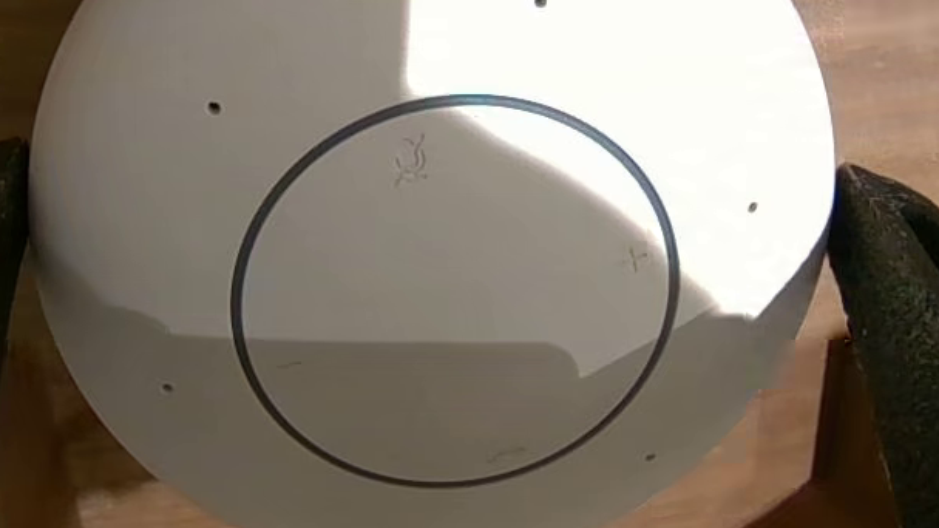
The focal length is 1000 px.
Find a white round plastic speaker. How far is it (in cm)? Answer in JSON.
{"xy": [430, 178], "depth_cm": 10.8}
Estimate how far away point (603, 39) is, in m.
0.11
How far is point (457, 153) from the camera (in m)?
0.11
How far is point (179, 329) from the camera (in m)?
0.12
